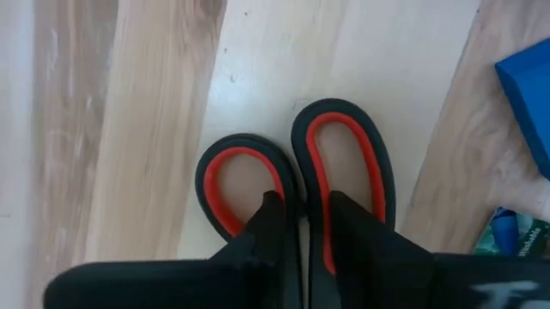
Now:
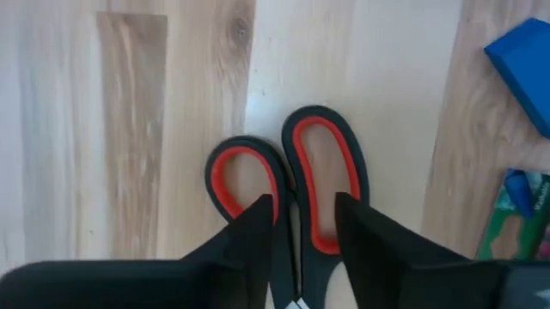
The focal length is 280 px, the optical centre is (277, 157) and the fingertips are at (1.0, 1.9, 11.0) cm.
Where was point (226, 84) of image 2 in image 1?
[188, 63]
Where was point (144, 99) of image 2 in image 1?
[85, 64]
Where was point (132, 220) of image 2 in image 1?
[59, 208]
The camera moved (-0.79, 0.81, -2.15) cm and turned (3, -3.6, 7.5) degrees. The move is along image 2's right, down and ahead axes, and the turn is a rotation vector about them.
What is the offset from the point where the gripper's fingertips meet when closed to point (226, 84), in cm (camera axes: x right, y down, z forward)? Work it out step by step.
Match in image 1: (188, 63)
Lens distortion: small
With the camera's turn undone = (188, 63) rotated by (-3, 3.6, -7.5) degrees = (198, 91)
Shift in x = 198 - 226 = -28 px
Pixels from centre = 198 - 277 = -79 px
Depth = (focal length * move right - pixels from centre * move ahead) / shift = (280 * (-0.79) - (-79) * (-2.15)) / (-28) = (-221.2 - 169.85) / (-28) = -391.05 / (-28) = 14.0 cm
Right of the camera = (x - centre x) * depth / focal length = (226 - 277) * 14.0 / 280 = -2.5 cm
Down from the camera = (y - centre y) * depth / focal length = (84 - 157) * 14.0 / 280 = -3.6 cm
Offset = (right, down, depth) - fingertips = (-2.5, -3.6, 14.0) - (1.0, 1.9, 11.0) = (-3.5, -5.5, 3.0) cm
Between the fingers? no
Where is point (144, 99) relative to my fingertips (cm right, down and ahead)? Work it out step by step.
Match in image 1: (85, 64)
Lens distortion: small
With the camera's turn undone = (85, 64) rotated by (-3, 3.6, -7.5) degrees = (103, 107)
Shift in x = 103 - 144 = -41 px
Pixels from centre = 103 - 277 = -174 px
Depth = (focal length * move right - pixels from centre * move ahead) / shift = (280 * (-0.79) - (-174) * (-2.15)) / (-41) = (-221.2 - 374.1) / (-41) = -595.3 / (-41) = 14.5 cm
Right of the camera = (x - centre x) * depth / focal length = (144 - 277) * 14.5 / 280 = -6.9 cm
Down from the camera = (y - centre y) * depth / focal length = (99 - 157) * 14.5 / 280 = -3.0 cm
Offset = (right, down, depth) - fingertips = (-6.9, -3.0, 14.5) - (1.0, 1.9, 11.0) = (-7.9, -4.9, 3.5) cm
Between the fingers? no
